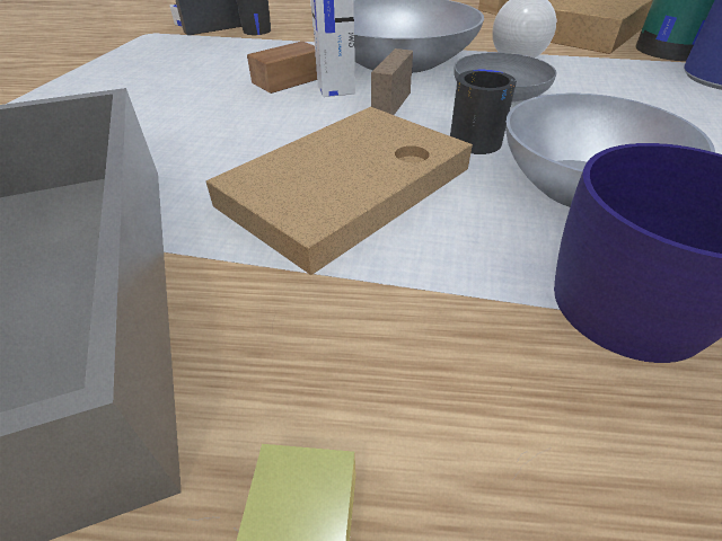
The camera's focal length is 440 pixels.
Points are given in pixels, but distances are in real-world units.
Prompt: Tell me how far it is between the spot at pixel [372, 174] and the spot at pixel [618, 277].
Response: 13.7 centimetres

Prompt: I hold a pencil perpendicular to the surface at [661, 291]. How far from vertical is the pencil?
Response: 87 degrees

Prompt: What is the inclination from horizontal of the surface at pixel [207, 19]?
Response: 90 degrees

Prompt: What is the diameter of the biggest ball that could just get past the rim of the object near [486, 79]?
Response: 2.8 centimetres

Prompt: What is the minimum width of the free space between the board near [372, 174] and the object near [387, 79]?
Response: 1.8 centimetres

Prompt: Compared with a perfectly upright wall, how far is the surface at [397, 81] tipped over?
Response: 0 degrees

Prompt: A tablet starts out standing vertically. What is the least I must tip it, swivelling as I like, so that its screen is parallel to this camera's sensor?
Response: 43 degrees

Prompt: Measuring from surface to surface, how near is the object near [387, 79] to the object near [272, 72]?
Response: 7.0 centimetres

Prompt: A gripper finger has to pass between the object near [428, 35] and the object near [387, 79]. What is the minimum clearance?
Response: 1.0 centimetres

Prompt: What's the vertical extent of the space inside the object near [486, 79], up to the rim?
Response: 3.6 centimetres

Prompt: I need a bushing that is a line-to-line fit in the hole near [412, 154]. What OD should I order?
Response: 2.1 centimetres

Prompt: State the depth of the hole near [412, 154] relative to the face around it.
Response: 0.7 centimetres

